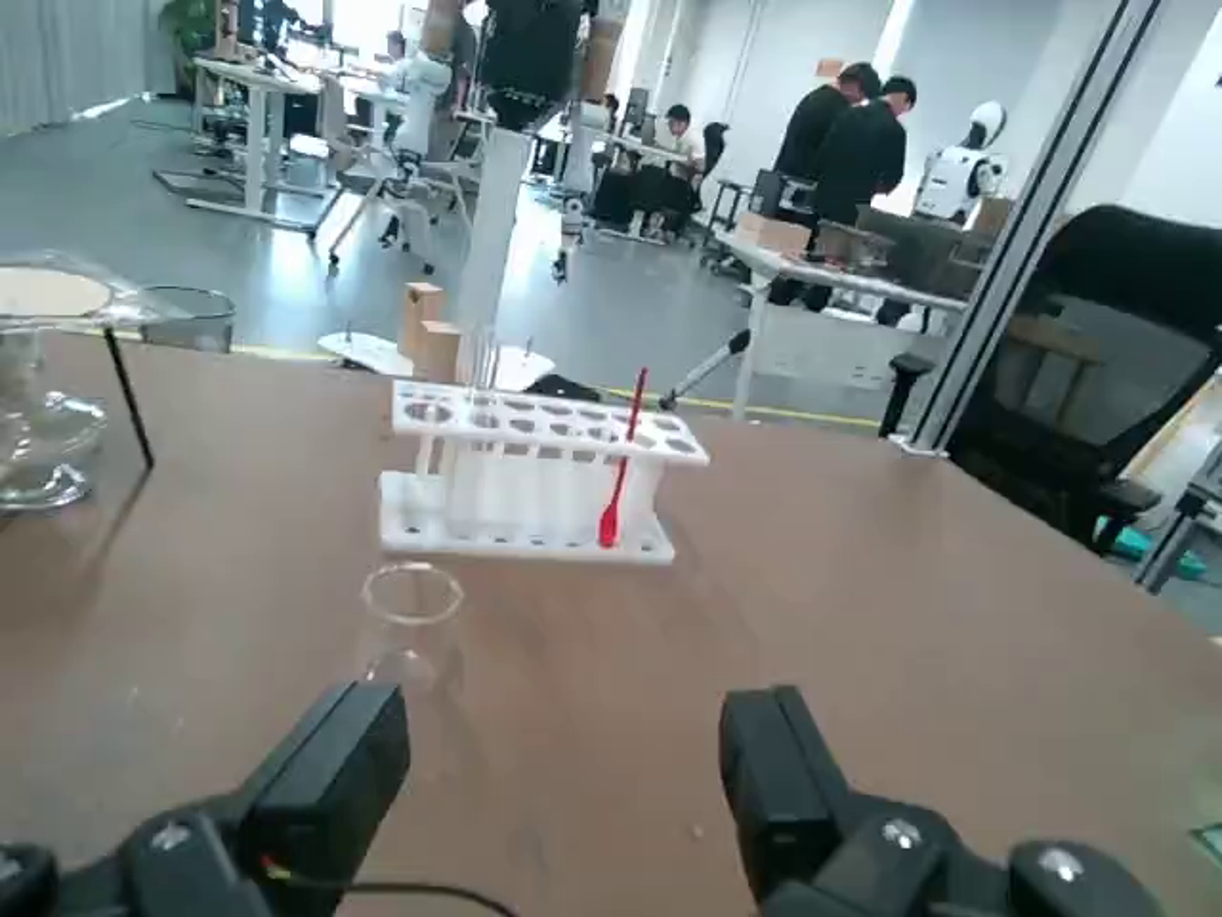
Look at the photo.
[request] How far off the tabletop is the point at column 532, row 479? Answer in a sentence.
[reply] It's 5.4 cm up.
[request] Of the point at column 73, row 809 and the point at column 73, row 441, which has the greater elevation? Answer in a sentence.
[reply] The point at column 73, row 441 is higher.
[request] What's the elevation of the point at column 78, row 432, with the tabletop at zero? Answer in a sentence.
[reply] Its height is 4.7 cm.
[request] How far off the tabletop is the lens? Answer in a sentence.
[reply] It's 31.0 cm up.
